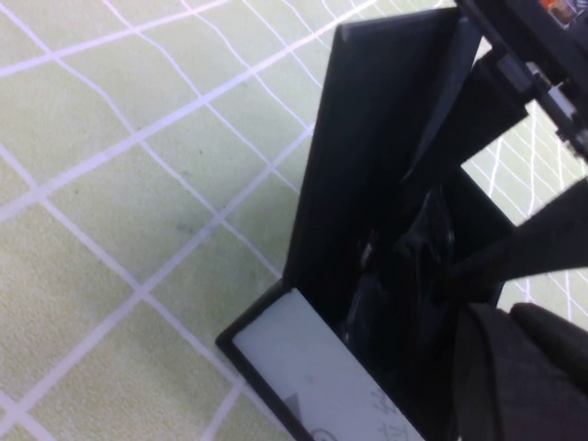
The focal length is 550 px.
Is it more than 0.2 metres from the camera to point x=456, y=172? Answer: yes
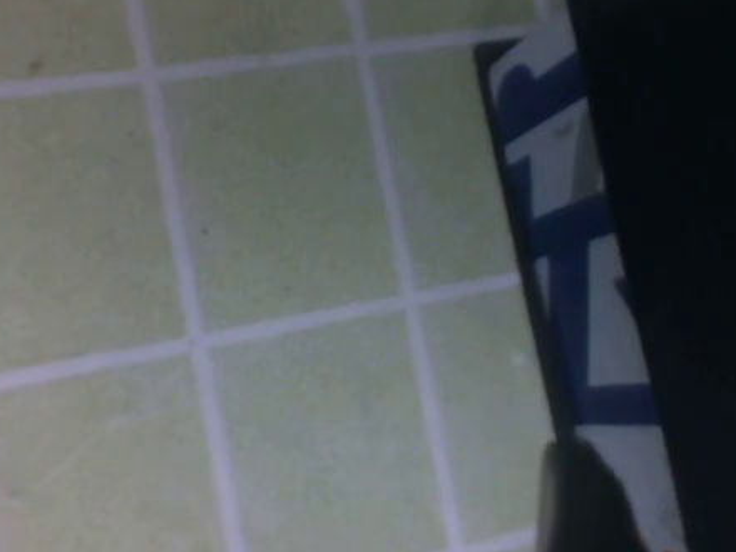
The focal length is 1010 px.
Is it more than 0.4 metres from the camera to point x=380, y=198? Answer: no
